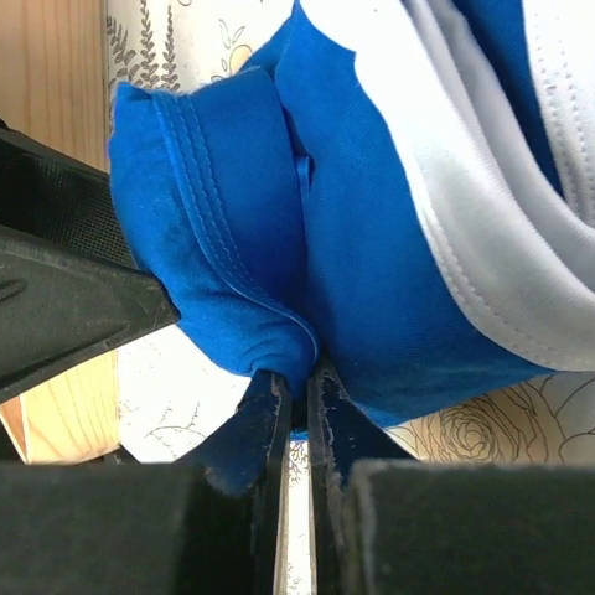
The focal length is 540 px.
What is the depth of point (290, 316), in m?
0.12
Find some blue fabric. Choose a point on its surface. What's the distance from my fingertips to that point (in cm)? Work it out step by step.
Where the fingertips would meet: at (302, 369), depth: about 14.9 cm
Blue fabric: at (265, 205), depth: about 12.4 cm
Forward = object depth - fingertip depth = 12.4 - 14.9 = -2.5 cm
Right of the fingertips: about -0.8 cm
Down from the fingertips: about -4.1 cm
Straight-line distance = sqrt(forward^2 + right^2 + down^2) = sqrt((-2.5)^2 + (-0.8)^2 + (-4.1)^2) = 4.9 cm
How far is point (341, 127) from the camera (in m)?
0.11
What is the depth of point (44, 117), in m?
0.23
